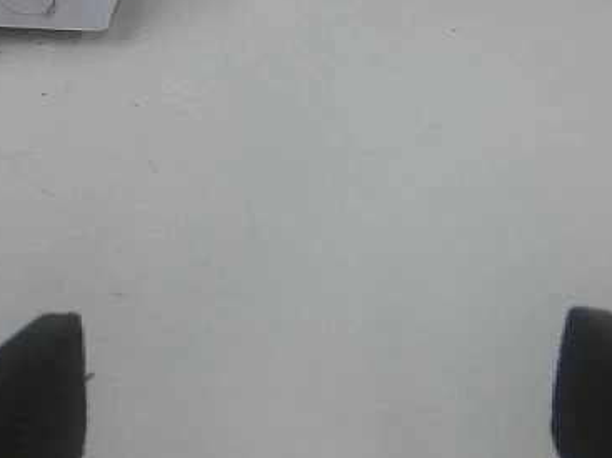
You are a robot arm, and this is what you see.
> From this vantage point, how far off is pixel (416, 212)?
0.438 m
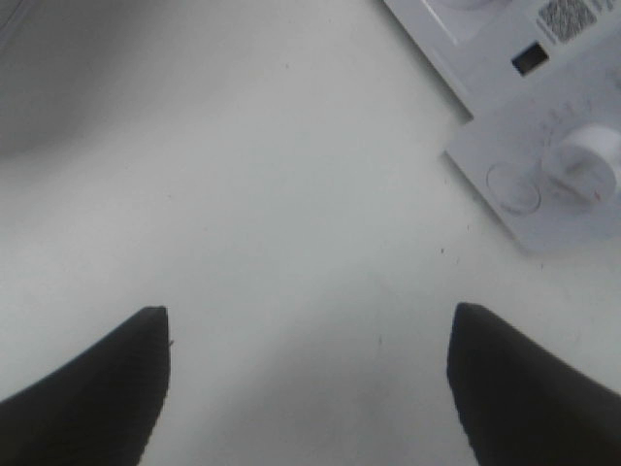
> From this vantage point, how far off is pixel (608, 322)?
0.339 m
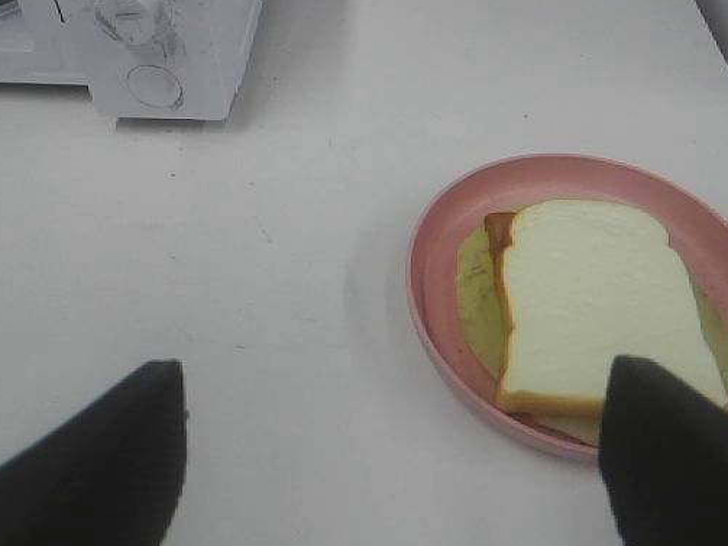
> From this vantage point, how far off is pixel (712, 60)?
0.579 m
